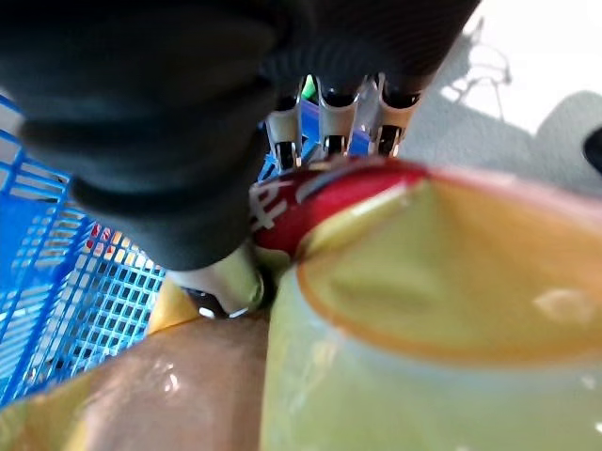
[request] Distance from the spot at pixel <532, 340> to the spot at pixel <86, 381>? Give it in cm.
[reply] ~12.7 cm
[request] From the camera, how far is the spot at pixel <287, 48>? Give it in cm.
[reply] ~6.3 cm
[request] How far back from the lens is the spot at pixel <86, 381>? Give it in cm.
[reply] ~9.2 cm
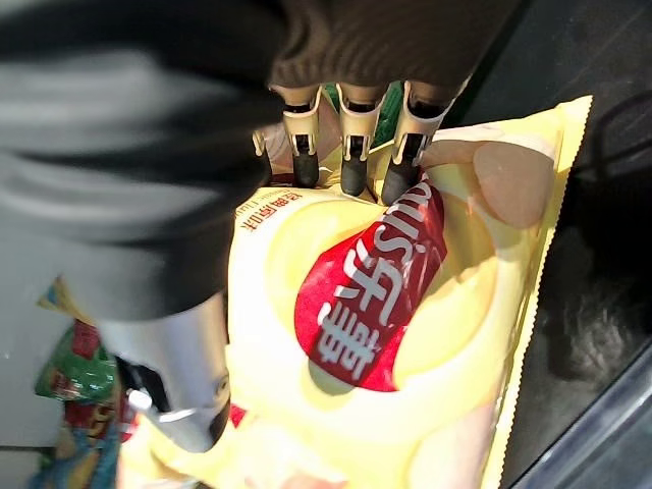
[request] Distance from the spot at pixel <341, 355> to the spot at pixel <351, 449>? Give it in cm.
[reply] ~3.9 cm
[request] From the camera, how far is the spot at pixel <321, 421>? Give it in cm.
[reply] ~12.4 cm
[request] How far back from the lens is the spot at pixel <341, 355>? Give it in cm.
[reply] ~11.6 cm
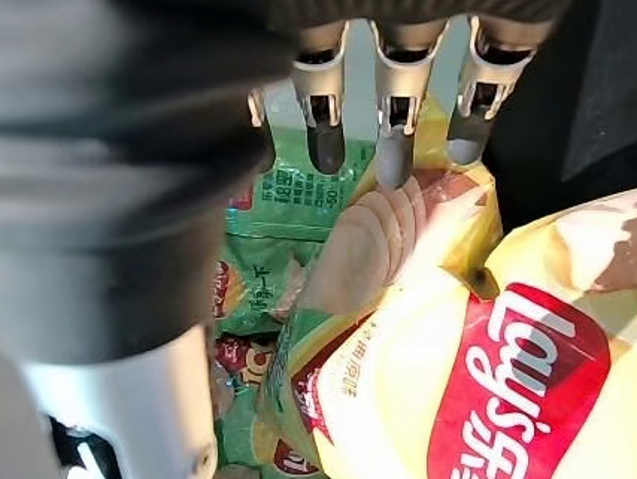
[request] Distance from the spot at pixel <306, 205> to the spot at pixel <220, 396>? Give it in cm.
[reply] ~15.2 cm
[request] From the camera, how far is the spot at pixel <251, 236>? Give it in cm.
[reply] ~31.3 cm
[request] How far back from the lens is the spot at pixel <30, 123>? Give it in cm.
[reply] ~4.9 cm
